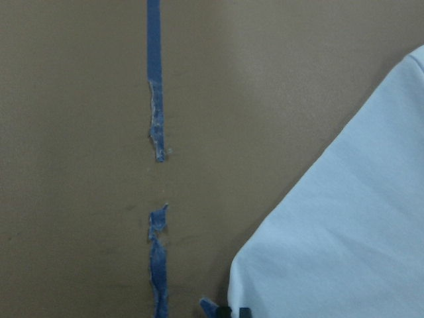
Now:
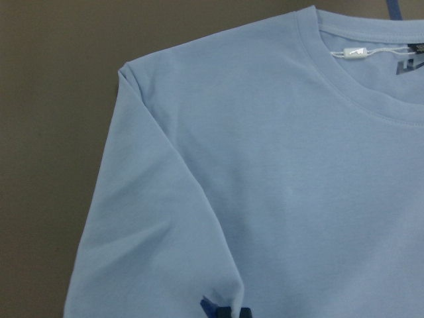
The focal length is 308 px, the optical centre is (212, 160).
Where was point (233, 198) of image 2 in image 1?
out of view
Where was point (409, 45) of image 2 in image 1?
out of view
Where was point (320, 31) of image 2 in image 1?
out of view
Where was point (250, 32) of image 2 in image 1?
out of view
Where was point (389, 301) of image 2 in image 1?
out of view
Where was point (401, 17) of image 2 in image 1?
out of view
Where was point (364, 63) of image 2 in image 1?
out of view
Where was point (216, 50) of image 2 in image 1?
out of view
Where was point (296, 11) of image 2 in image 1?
out of view
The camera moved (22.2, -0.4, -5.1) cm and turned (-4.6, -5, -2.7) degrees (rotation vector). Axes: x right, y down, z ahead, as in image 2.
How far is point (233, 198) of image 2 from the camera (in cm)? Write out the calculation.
Match in image 1: out of view, so can't triangulate
Depth ~ 21.9 cm
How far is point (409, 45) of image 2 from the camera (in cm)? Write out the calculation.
Match in image 1: out of view, so can't triangulate
Depth ~ 25.4 cm
